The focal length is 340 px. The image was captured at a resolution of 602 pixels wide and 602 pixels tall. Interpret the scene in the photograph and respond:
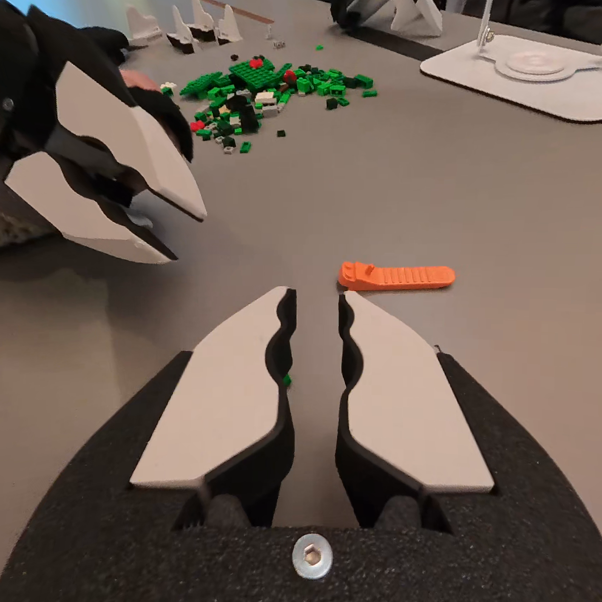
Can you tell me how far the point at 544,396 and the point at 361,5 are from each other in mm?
622

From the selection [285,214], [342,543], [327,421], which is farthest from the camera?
[285,214]

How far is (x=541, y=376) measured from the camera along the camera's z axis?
6.74 inches

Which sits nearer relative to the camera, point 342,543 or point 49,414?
point 342,543

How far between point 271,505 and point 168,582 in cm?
11.5

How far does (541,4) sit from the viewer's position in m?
2.575

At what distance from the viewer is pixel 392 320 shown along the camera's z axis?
106 mm

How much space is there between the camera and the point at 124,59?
0.648 m

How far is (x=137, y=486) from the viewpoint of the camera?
62mm

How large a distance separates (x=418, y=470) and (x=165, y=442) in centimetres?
5.0

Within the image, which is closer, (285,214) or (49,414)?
(49,414)

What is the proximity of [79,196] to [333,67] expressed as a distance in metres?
0.423

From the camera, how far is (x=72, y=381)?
200 millimetres

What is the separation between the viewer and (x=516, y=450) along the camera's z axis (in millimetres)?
65

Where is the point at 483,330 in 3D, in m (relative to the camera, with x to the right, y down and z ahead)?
(0.107, 0.018, 0.193)

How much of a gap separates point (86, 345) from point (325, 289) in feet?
0.501

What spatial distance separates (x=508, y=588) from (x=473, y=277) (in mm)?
202

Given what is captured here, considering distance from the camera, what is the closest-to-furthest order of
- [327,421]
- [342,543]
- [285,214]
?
[342,543], [327,421], [285,214]

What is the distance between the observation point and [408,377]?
0.275ft

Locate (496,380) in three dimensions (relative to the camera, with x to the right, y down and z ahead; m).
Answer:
(0.103, 0.043, 0.172)

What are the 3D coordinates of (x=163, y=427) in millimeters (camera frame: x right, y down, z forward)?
(-29, 27, 72)

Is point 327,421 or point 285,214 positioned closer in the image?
point 327,421

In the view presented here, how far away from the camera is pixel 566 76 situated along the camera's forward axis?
37.4cm
